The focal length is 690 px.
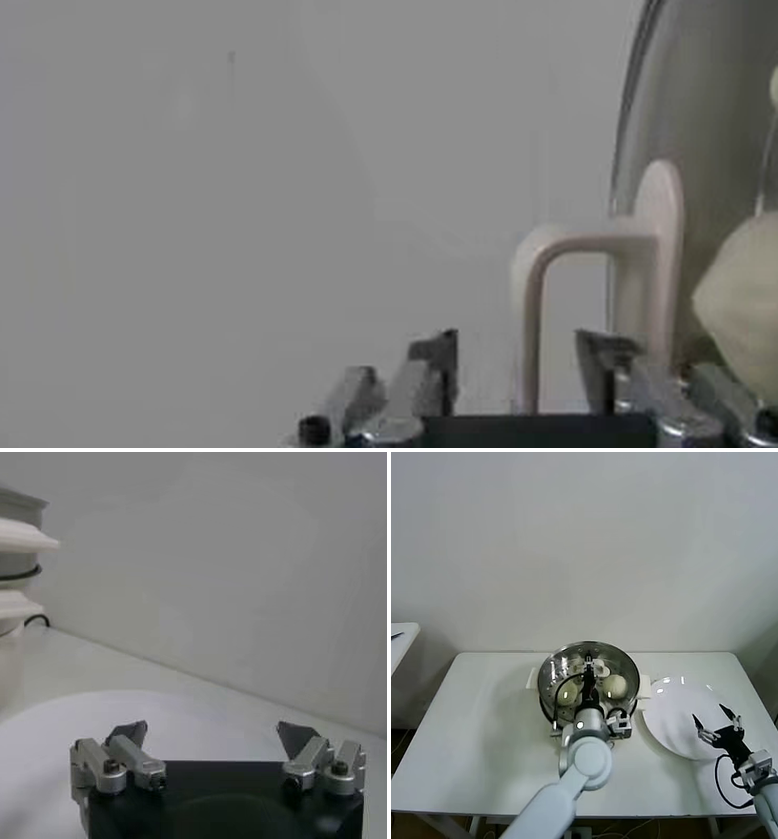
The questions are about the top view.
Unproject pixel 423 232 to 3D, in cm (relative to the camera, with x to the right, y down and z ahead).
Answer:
(2.7, 0.6, 51.8)

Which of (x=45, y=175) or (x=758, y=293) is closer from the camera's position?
(x=758, y=293)

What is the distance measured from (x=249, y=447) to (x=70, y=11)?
1.130 feet

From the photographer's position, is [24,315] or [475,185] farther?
[24,315]

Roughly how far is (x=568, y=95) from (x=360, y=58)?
153mm

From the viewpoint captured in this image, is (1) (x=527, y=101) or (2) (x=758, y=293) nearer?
(2) (x=758, y=293)

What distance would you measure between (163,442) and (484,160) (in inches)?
12.83

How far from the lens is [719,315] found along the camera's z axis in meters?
0.26

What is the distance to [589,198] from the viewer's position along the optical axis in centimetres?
49.9

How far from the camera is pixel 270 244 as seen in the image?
530 millimetres

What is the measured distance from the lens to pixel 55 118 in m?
0.53

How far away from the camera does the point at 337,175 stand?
518mm

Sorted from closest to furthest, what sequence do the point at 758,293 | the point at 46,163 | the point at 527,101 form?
the point at 758,293 → the point at 527,101 → the point at 46,163

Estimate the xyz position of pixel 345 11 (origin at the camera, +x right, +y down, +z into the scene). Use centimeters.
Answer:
(-3.0, -15.2, 49.5)

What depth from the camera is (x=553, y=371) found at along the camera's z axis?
530 millimetres

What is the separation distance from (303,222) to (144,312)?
0.14 m

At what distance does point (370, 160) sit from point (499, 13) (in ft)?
0.46

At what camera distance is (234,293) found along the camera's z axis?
538 millimetres

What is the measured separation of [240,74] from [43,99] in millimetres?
141

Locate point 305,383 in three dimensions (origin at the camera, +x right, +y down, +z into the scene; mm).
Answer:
(-61, 121, 547)

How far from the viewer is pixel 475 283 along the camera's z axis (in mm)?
520

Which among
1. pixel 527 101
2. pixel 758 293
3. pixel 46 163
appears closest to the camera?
pixel 758 293

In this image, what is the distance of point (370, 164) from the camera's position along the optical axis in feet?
1.69
